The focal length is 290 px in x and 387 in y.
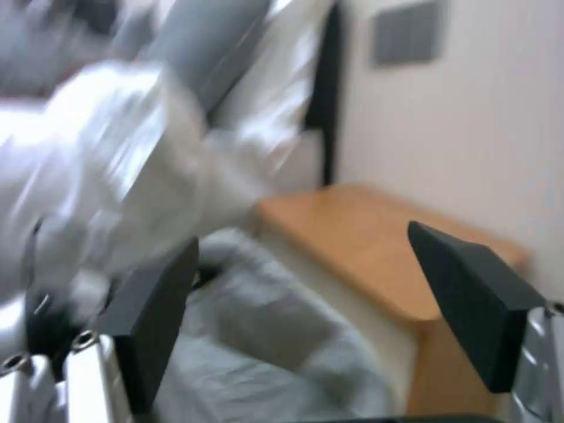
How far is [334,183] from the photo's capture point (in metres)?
0.87

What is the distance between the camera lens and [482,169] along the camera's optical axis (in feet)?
1.80

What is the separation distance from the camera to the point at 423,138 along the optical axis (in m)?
0.63

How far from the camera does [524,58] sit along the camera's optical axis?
0.48 metres

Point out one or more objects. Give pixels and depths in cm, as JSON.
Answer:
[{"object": "bed", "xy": [117, 146], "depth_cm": 44.5}]

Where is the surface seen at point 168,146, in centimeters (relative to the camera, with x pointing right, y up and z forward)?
(-18.3, 8.0, 46.3)

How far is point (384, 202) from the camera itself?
0.69 meters

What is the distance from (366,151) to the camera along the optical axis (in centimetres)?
76.0

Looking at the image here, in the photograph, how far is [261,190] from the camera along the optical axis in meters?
0.73

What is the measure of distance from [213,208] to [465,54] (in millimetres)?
565

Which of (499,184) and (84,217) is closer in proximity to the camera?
(84,217)

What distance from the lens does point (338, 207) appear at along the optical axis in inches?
25.65

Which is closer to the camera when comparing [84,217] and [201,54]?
[84,217]

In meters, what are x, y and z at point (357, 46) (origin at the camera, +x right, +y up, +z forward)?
(0.194, 0.322, 0.738)

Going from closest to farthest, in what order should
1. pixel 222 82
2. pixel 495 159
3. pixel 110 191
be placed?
pixel 110 191
pixel 495 159
pixel 222 82

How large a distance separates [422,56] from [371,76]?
0.436ft

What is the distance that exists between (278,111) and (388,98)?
278 mm

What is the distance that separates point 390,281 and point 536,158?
13.18 inches
